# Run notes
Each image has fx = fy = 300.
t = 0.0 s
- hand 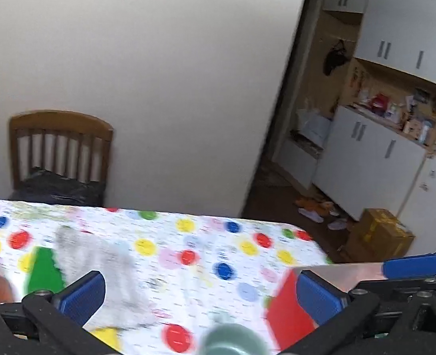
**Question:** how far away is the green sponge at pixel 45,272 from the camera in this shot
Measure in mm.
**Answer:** Roughly 361mm from the viewpoint.

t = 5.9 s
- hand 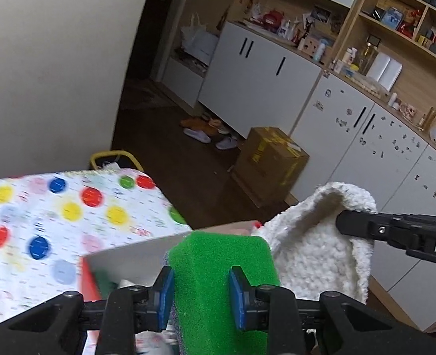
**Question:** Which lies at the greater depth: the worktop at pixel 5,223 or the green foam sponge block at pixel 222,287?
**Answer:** The worktop sits farther back.

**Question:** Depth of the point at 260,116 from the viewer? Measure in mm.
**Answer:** Approximately 2250mm.

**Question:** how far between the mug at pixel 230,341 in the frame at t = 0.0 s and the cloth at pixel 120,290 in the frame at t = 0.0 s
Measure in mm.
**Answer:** 186mm or so.

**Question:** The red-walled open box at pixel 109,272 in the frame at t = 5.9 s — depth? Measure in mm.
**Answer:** Roughly 349mm from the viewpoint.

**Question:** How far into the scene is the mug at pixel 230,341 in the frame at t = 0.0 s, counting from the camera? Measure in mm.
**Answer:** 342mm, roughly.

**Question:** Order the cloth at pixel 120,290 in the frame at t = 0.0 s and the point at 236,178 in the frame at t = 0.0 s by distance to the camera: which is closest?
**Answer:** The cloth at pixel 120,290 in the frame at t = 0.0 s, I think.

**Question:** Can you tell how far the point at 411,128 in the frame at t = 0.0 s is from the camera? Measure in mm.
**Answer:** About 2021mm.

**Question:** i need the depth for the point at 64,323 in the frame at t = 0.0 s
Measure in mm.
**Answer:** 70mm from the camera.

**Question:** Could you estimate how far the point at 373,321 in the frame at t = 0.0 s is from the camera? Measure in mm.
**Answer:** It's 78mm away.

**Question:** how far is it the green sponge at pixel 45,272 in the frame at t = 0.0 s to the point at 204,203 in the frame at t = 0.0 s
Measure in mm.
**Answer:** I get 1183mm.

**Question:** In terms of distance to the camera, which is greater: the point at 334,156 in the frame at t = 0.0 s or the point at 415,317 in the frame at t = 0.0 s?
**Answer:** I'd go with the point at 334,156 in the frame at t = 0.0 s.

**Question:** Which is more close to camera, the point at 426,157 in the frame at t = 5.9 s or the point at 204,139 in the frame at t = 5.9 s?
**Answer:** The nearer one is the point at 426,157 in the frame at t = 5.9 s.

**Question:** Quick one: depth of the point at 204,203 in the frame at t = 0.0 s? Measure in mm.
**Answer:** It's about 1530mm away.

